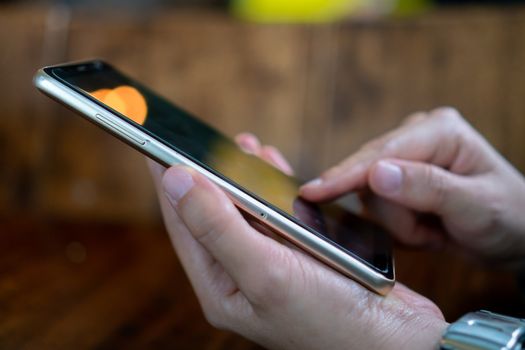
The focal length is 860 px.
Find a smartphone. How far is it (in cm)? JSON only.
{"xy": [223, 168], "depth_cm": 32.7}
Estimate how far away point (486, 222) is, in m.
0.39
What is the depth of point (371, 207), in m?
0.43
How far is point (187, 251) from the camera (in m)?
0.33
